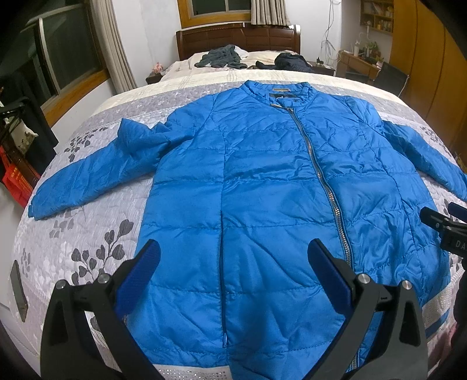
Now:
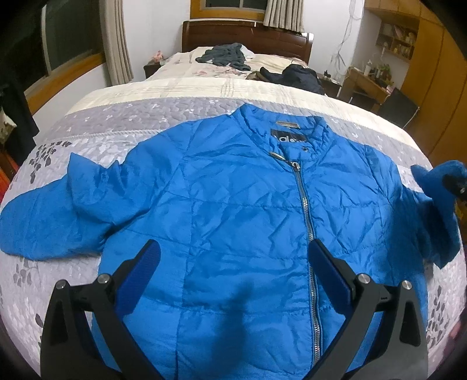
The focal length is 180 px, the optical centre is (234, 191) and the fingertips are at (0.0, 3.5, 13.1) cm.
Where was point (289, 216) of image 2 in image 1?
[289, 131]
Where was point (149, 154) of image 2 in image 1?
[185, 113]
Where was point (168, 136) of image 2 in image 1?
[197, 103]
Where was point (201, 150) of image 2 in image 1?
[222, 107]
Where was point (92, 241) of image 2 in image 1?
[149, 158]
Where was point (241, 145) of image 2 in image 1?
[249, 102]
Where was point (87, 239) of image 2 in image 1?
[145, 158]
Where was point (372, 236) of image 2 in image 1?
[359, 144]
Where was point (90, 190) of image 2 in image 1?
[146, 131]
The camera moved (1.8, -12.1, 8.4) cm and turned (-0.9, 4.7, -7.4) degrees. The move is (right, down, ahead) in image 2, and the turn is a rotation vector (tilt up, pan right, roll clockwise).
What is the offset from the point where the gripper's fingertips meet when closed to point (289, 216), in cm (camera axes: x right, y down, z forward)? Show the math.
Same point in image 1: (289, 131)
Lens distortion: too large to triangulate
Depth: about 20.1 cm
Right of the camera: about 6.3 cm
Down from the camera: about 2.8 cm
From the fingertips = (right, down, depth) - fingertips = (6.3, 2.8, 20.1) - (0.0, 3.5, 13.1) = (6.3, -0.7, 7.0) cm
Between the fingers? no
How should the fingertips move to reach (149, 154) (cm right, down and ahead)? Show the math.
Same point in image 1: (185, 113)
Lens distortion: too large to triangulate
Depth: about 23.1 cm
Right of the camera: about -12.2 cm
Down from the camera: about -5.3 cm
From the fingertips = (right, down, depth) - fingertips = (-12.2, -5.3, 23.1) - (0.0, 3.5, 13.1) = (-12.2, -8.8, 10.0) cm
Between the fingers? no
